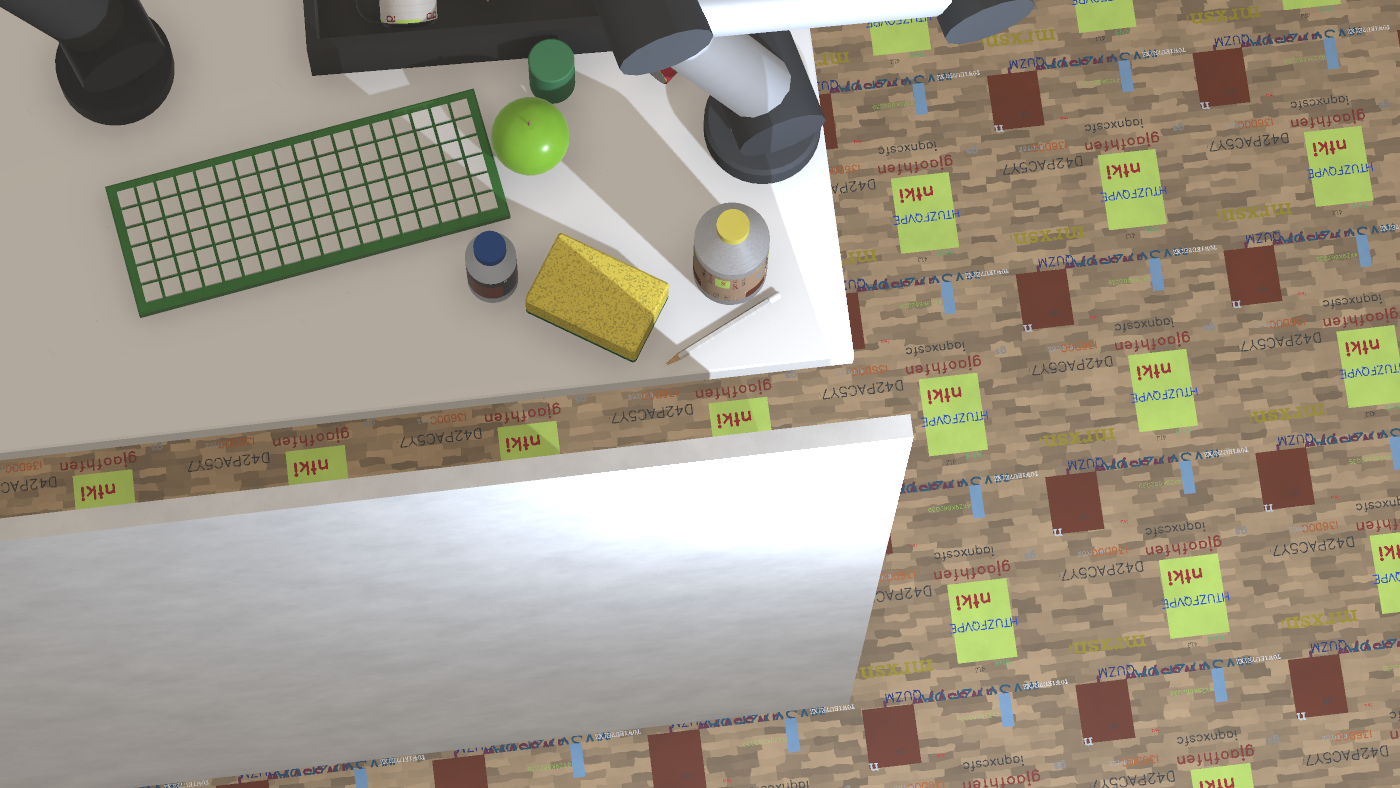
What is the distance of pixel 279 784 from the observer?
498.9cm

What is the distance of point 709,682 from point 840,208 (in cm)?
64.2

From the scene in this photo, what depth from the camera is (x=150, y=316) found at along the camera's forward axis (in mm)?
4278

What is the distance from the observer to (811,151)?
4298mm

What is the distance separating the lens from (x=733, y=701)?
4.926 meters

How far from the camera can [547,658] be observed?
15.042 feet

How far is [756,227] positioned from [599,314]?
174 millimetres

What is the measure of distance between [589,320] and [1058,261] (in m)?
1.045

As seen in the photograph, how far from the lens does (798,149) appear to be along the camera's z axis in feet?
14.082

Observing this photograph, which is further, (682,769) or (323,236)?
(682,769)

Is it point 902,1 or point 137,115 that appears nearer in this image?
point 902,1

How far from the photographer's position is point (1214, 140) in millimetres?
5193

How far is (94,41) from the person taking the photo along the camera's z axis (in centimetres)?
414.6

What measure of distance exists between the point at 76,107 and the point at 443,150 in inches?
13.66

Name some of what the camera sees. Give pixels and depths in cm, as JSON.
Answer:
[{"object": "keyboard", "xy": [307, 203], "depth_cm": 429.4}]

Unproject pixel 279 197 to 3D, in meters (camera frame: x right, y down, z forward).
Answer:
(-0.393, -0.184, 4.292)

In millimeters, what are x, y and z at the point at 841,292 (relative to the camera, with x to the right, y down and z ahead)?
(132, -95, 4294)

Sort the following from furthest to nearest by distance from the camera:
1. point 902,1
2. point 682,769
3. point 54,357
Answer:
point 682,769, point 54,357, point 902,1
